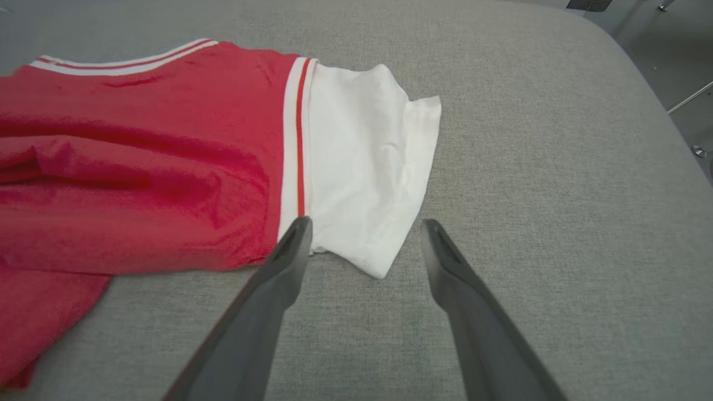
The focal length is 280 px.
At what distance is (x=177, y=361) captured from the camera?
0.133 metres

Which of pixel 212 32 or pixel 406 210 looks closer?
pixel 406 210

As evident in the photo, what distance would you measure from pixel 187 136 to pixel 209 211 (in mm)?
54

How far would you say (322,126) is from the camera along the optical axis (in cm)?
18.5

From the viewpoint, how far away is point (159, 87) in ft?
0.647

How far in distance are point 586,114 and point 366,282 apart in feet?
0.730

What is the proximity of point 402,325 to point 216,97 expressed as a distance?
0.193m

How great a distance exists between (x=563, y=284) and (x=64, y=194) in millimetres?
295

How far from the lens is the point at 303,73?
201 mm

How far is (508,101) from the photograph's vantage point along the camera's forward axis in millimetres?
214

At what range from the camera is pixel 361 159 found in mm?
180

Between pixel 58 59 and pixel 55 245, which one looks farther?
pixel 58 59

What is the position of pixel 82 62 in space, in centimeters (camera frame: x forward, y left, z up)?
(22.8, 24.2, 12.2)

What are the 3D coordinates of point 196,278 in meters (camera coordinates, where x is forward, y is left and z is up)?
(0.149, 0.088, -0.043)

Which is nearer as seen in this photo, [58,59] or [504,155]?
[504,155]

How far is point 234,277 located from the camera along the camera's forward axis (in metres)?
0.150

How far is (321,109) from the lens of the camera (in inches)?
7.49
